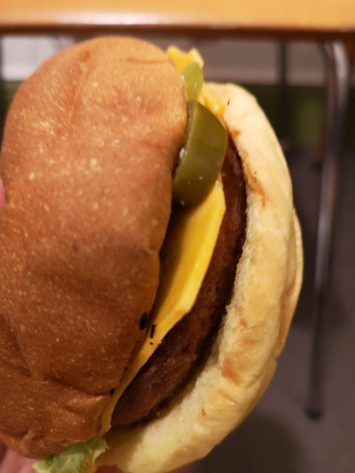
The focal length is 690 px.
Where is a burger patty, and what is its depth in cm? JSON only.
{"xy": [198, 318], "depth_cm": 21.7}
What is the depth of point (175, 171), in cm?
20.2
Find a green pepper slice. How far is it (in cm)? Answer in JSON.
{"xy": [199, 156], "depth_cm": 20.2}
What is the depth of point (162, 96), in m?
0.203
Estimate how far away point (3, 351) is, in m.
0.209
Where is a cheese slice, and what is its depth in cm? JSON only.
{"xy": [178, 278], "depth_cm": 20.7}
